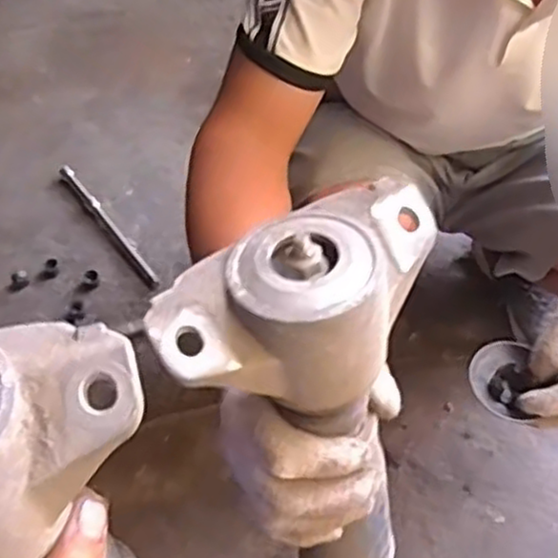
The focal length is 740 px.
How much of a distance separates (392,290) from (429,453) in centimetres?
73.5

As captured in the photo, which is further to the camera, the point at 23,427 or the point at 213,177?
the point at 213,177

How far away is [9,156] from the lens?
1533 millimetres

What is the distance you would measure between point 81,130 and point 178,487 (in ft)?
2.64

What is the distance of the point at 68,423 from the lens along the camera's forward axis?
0.27 metres

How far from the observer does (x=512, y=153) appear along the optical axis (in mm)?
870

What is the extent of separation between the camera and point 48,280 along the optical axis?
1.32 m

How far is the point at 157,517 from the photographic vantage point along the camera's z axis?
41.26 inches

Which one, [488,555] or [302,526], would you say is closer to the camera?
[302,526]

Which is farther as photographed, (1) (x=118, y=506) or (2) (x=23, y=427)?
(1) (x=118, y=506)

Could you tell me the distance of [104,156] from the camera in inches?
62.50

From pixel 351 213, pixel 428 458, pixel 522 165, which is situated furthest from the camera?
pixel 428 458

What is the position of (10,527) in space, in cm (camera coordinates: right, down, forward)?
(-9.4, 8.7, 26.8)

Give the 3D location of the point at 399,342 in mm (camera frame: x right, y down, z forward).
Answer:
(184, 98, 1126)

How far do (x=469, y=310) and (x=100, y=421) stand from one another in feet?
3.01

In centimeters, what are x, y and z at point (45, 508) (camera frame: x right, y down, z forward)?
(-8.5, 8.4, 27.7)

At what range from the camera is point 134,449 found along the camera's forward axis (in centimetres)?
108.6

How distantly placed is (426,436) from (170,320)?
80.4 centimetres

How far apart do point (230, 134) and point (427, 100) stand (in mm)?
201

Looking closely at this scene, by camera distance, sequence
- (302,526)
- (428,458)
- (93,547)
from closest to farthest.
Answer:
1. (93,547)
2. (302,526)
3. (428,458)

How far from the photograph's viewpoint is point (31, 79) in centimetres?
175.8

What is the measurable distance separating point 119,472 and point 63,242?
1.575ft

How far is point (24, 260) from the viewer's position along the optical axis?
53.57 inches
